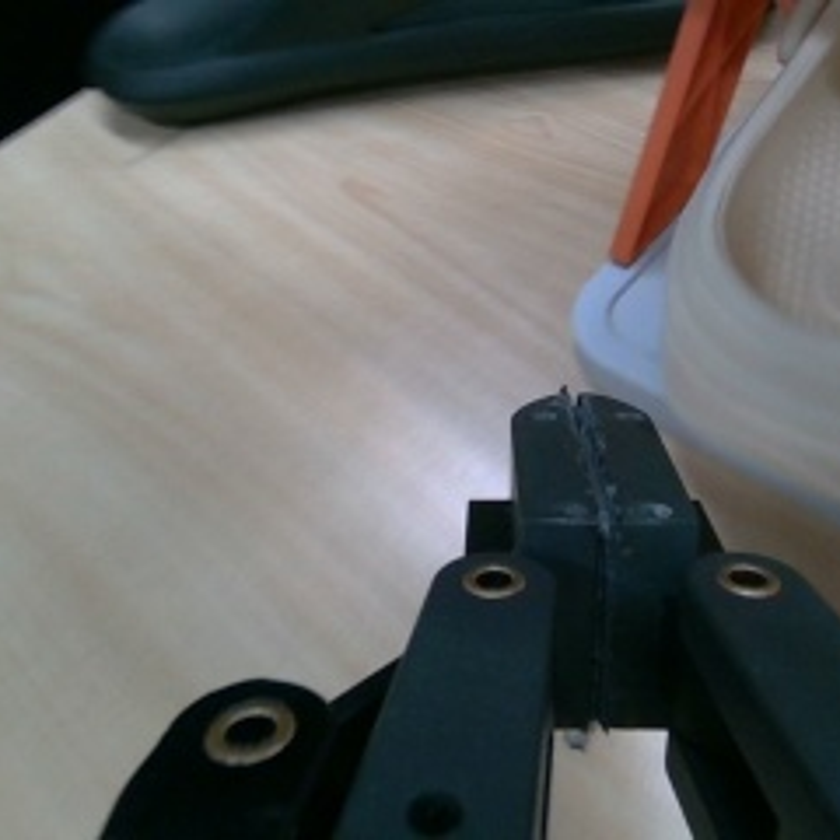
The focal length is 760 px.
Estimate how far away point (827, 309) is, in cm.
15.5
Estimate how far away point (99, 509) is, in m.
0.210
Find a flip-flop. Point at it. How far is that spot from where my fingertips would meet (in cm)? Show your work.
Where the fingertips would meet: at (573, 463), depth: about 11.2 cm
Flip-flop: at (190, 61), depth: about 29.2 cm
Forward = object depth - fingertip depth = 29.2 - 11.2 = 18.0 cm
Right of the fingertips: about -13.3 cm
Down from the fingertips: about -14.5 cm
Straight-line distance = sqrt(forward^2 + right^2 + down^2) = sqrt(18.0^2 + (-13.3)^2 + (-14.5)^2) = 26.7 cm
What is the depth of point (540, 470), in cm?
8.6
